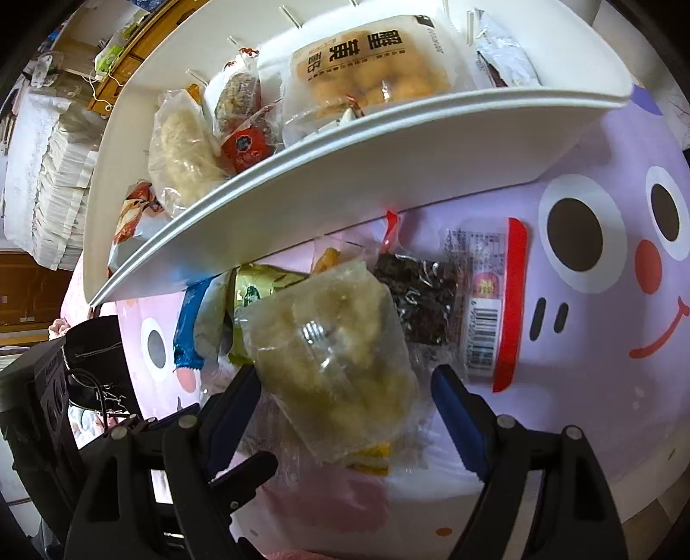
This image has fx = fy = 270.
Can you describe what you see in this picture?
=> Your two dark gripper fingers are around a clear bag of pale yellowish food, among other packets on a cartoon-patterned surface, with a white bin of more packaged food behind them.
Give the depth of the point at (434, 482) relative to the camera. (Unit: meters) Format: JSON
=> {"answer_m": 0.130}
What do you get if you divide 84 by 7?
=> 84 divided by 7 is 12.
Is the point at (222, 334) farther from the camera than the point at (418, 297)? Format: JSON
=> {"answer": true}
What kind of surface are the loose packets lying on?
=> They are on a light purple surface printed with cartoon faces.
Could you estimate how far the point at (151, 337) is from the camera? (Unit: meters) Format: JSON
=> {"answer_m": 0.228}
